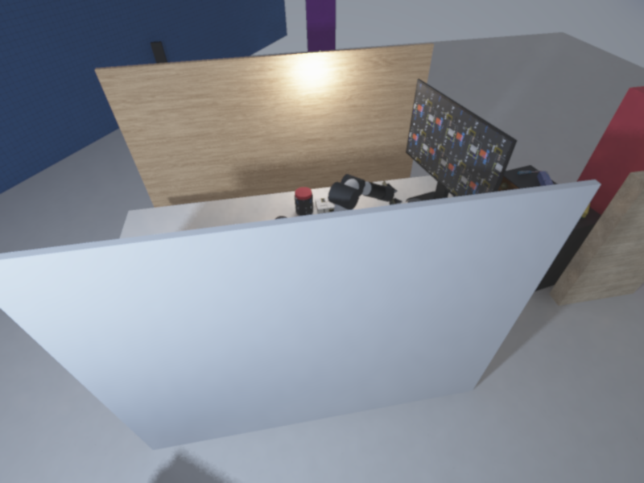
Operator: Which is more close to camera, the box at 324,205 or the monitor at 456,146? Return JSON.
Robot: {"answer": "monitor"}
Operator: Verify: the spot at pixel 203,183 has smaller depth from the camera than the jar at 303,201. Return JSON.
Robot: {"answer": false}
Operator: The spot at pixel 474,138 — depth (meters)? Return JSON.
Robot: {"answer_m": 1.23}
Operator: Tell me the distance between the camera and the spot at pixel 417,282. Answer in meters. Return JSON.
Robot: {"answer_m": 1.06}
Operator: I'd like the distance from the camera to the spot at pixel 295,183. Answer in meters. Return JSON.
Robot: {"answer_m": 2.04}
